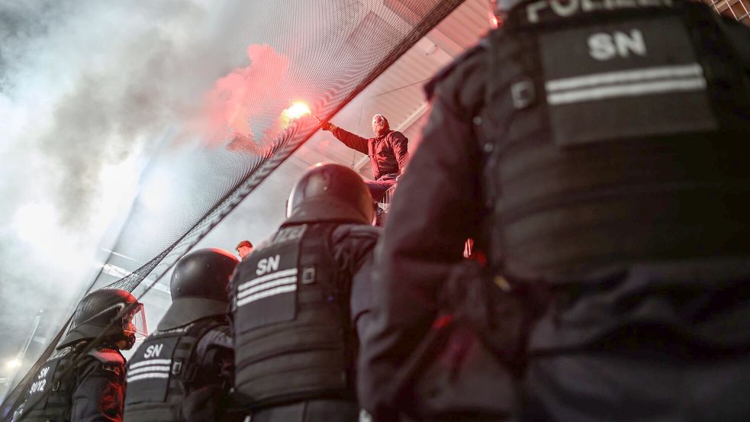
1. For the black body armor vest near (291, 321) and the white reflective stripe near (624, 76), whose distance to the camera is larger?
the black body armor vest
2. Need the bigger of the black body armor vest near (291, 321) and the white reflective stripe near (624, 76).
the black body armor vest
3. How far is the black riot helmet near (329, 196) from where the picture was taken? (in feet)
around 7.2 feet
